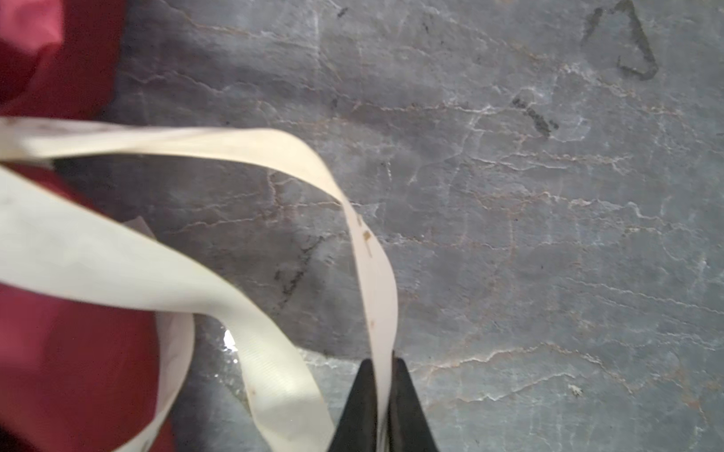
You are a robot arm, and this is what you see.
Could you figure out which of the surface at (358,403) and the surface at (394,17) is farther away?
surface at (394,17)
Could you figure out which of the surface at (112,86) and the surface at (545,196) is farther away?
surface at (545,196)
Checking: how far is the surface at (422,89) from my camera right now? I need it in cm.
13.4
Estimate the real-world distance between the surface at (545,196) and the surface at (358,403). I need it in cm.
13.3
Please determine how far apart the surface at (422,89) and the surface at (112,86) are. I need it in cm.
12.6
